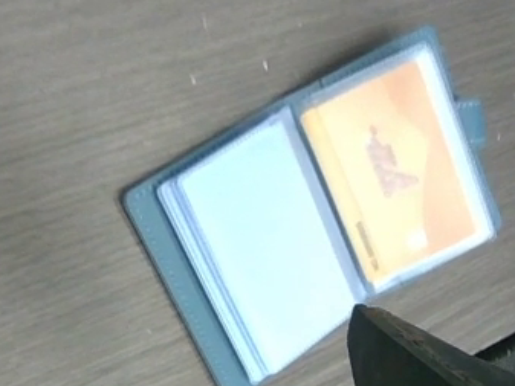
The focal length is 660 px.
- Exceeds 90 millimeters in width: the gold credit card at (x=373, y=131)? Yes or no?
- no
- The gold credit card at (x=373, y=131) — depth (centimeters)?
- approx. 27.9 centimeters
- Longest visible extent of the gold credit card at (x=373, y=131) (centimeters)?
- approx. 8.2 centimeters
